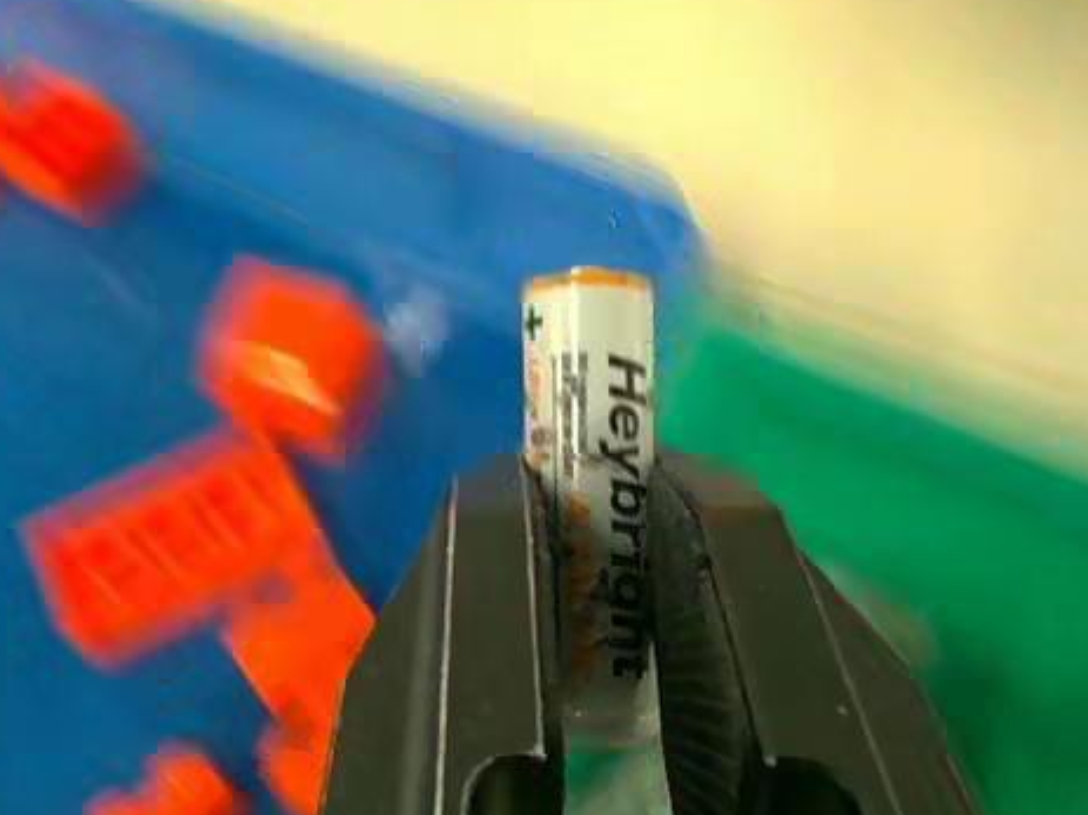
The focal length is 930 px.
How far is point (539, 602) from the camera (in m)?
0.068
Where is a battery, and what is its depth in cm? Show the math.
Location: (586, 315)
Opposite edges: (587, 268), (595, 743)
Apparent size = √((595 - 587)² + (743 - 268)²) = 475 px
Physical size ≈ 4.5 cm
Depth = focal length · physical size / apparent size = 930 · 4.5 / 475 = 8.8 cm
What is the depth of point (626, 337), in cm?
9.0
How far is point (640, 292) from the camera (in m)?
0.092
